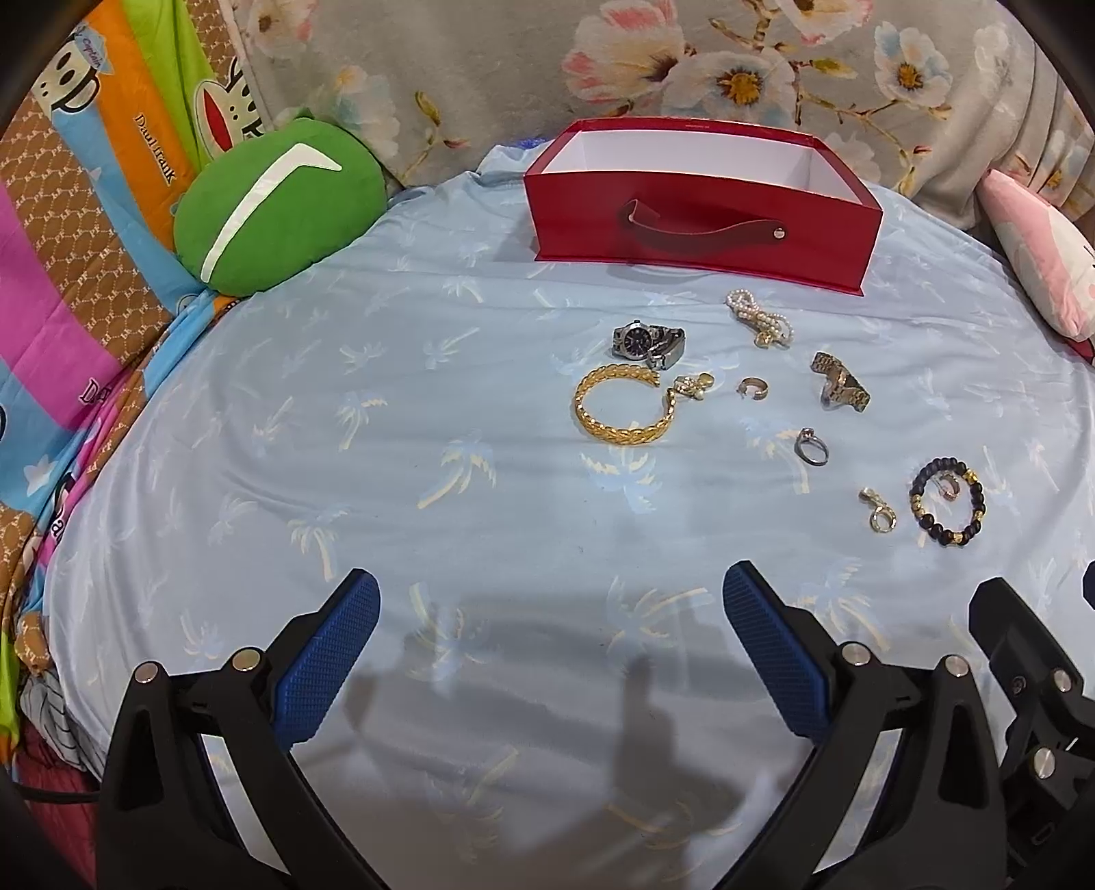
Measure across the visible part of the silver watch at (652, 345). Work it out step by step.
Real span ≈ 4.5 cm
Opposite edges: (613, 337), (682, 352)
Span in pixels = √((682 - 613)² + (352 - 337)²) = 71 px
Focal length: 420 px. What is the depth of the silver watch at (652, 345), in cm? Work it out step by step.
Depth = focal length × real span / span in pixels = 420 × 4.5 / 71 = 26.6 cm
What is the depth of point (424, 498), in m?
0.213
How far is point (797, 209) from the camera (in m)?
0.263
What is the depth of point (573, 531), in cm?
19.0
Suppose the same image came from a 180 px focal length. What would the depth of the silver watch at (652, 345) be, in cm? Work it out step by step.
Depth = focal length × real span / span in pixels = 180 × 4.5 / 71 = 11.4 cm
